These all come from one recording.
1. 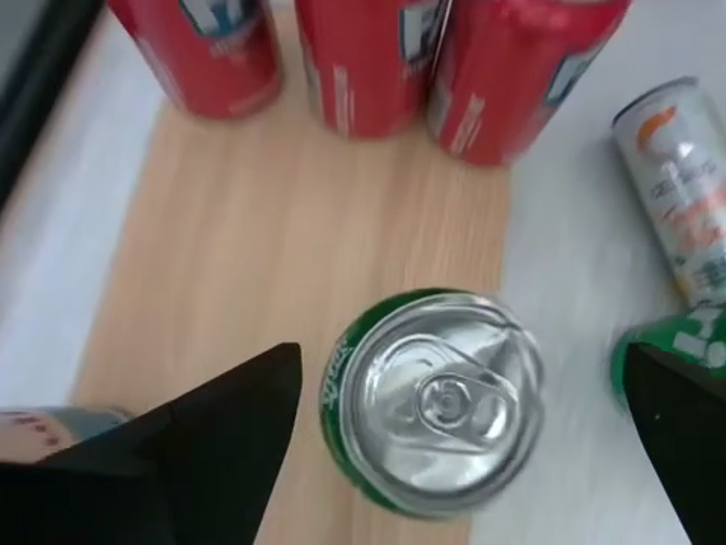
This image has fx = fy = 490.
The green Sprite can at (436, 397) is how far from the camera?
about 12 centimetres
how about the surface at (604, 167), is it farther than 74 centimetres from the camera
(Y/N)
N
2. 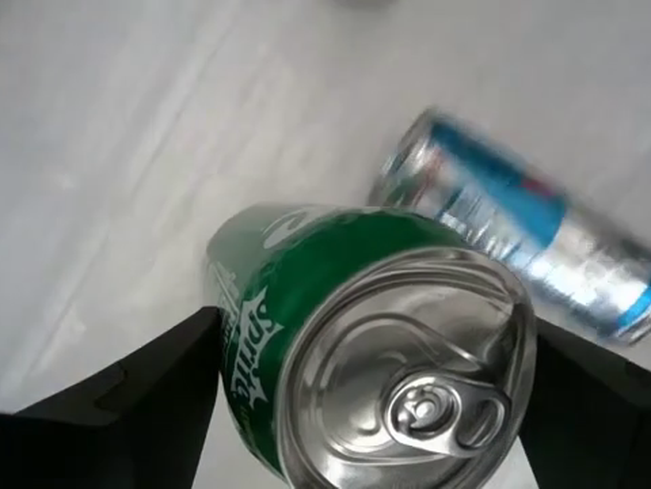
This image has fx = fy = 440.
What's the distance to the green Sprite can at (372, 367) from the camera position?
about 8 centimetres
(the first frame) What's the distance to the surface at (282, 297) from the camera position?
about 25 centimetres
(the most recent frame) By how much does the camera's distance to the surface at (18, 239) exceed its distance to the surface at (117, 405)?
about 15 centimetres
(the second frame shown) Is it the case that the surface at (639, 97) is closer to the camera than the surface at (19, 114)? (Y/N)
N
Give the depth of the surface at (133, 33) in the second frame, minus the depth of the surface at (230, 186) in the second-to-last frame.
-5 centimetres
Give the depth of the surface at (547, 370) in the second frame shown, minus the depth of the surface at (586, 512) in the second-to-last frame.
-19 centimetres
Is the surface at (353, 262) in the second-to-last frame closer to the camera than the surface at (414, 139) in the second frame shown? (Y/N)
N
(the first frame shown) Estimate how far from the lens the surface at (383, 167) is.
about 27 centimetres
